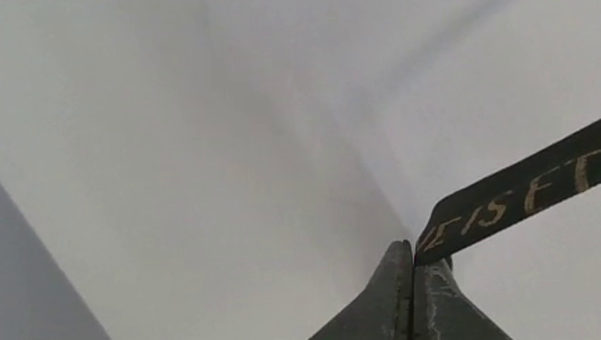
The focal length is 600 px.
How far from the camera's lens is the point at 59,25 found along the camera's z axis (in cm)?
25.1

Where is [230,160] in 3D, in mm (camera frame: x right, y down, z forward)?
(-24, -3, 227)

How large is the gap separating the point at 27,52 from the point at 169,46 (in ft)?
0.250

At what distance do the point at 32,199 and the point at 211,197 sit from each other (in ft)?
0.354

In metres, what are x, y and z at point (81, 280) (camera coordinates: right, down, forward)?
(-0.100, 0.053, 0.306)

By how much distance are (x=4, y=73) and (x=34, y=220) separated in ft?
0.233

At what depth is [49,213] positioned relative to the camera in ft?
0.984

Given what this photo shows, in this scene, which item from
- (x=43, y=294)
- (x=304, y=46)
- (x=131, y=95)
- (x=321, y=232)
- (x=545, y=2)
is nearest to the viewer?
(x=545, y=2)

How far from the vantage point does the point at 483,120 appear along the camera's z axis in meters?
0.167

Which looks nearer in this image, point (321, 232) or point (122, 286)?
point (321, 232)

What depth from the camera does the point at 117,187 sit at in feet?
0.876

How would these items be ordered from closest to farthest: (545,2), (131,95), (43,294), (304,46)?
(545,2), (304,46), (131,95), (43,294)

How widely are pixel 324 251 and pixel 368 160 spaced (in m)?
0.042

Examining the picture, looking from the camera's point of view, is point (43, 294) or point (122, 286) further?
point (43, 294)

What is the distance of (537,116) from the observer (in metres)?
0.158

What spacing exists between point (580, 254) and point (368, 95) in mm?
80

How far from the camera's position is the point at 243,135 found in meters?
0.220

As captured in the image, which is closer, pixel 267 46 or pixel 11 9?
pixel 267 46

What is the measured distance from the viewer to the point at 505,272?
7.08 inches

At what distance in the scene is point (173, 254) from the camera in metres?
0.264

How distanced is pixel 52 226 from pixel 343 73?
179 millimetres

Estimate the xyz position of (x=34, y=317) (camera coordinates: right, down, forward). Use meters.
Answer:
(-0.133, 0.076, 0.337)

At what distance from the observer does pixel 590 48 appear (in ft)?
0.473
